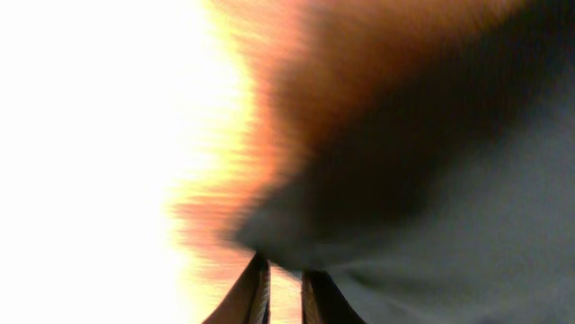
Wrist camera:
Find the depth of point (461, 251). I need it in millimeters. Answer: Approximately 116 mm
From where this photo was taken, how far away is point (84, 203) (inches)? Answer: Approximately 3 in
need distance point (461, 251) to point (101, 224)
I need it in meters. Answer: Approximately 0.13 m
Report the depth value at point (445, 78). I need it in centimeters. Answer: Approximately 8 cm
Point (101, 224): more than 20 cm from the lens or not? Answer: No
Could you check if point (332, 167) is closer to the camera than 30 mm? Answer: No
